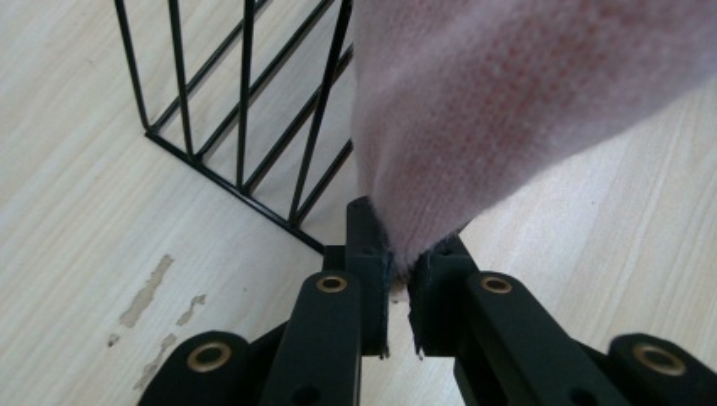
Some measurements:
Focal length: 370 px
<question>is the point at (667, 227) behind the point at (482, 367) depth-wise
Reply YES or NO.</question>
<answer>YES</answer>
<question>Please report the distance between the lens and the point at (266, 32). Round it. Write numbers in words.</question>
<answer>twenty-two centimetres</answer>
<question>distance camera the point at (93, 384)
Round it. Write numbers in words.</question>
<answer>eighteen centimetres</answer>
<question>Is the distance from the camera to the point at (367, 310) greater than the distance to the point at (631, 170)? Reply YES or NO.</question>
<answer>NO</answer>
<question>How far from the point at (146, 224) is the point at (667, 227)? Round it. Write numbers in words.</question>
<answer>twenty-eight centimetres</answer>
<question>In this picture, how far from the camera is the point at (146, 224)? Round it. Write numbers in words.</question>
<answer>nineteen centimetres</answer>
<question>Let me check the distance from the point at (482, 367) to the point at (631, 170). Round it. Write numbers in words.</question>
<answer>twenty centimetres</answer>
